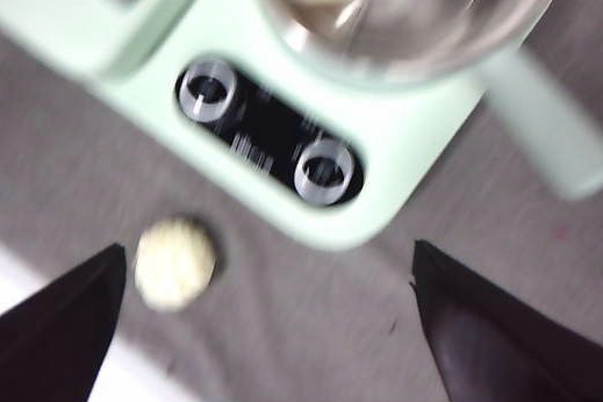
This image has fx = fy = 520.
### Is the gripper's right side, from the camera's view, the side facing the steamer?
yes

### Moving leftward in the image from the steamer, is the gripper heading away from or toward the ridged bun?
toward

### Scanning the gripper right-to-left across the camera view, does it line up with the ridged bun after or before crossing where it is now?
after

### If y grows downward from the top of the photo, does the steamer have a smaller y than the ridged bun?
yes

### After a quarter turn clockwise of the image, which of the ridged bun or the steamer lies closer to the left edge?
the ridged bun

